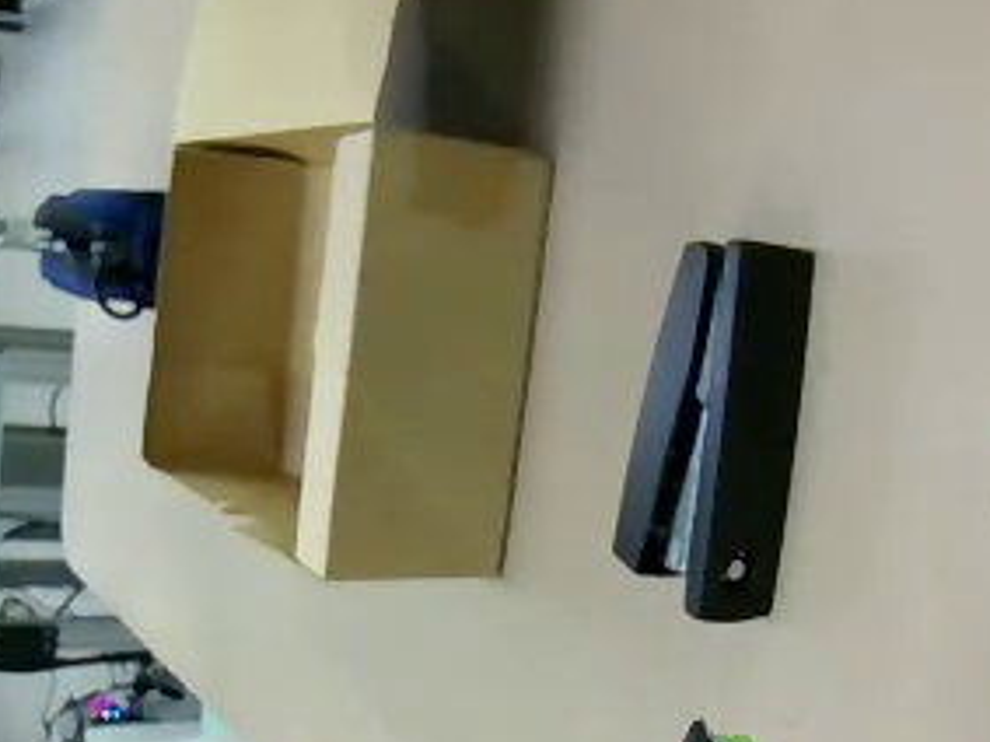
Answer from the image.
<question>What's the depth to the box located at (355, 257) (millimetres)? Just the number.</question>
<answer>491</answer>
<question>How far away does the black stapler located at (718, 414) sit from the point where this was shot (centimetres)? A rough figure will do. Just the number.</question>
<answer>38</answer>
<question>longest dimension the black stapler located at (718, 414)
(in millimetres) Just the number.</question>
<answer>116</answer>
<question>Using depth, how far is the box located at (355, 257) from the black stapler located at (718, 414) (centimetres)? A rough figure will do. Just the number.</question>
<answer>16</answer>
